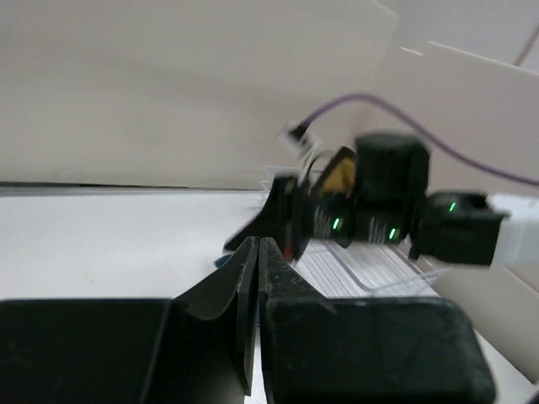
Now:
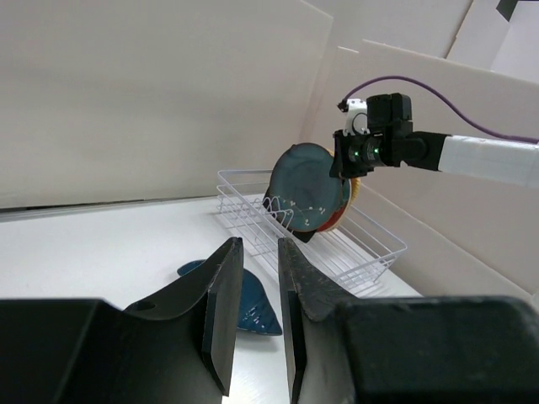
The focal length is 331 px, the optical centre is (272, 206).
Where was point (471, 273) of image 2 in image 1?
[525, 303]
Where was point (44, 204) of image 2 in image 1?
[96, 183]
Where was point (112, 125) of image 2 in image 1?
[166, 113]
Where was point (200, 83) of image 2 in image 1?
[255, 77]
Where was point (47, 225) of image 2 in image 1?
[97, 203]
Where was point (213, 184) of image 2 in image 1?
[257, 179]
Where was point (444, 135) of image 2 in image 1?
moved
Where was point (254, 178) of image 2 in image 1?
hidden
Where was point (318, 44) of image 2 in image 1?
[380, 43]
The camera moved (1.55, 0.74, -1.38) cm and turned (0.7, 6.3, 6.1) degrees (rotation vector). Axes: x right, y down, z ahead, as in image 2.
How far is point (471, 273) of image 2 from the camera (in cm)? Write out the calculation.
In image 1: (525, 303)
Lens distortion: small
Without the rotation = (525, 303) rotated by (-0.7, -6.3, -6.1) degrees = (480, 276)
Disparity in x = 480 - 471 = 9 px, too small to triangulate
Estimated depth ≈ 78.6 cm
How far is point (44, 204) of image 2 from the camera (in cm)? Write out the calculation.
In image 1: (96, 183)
Lens distortion: small
Without the rotation = (96, 183) rotated by (-0.7, -6.3, -6.1) degrees = (45, 208)
Disparity in y = 208 - 204 = 4 px, too small to triangulate
Estimated depth ≈ 68.6 cm
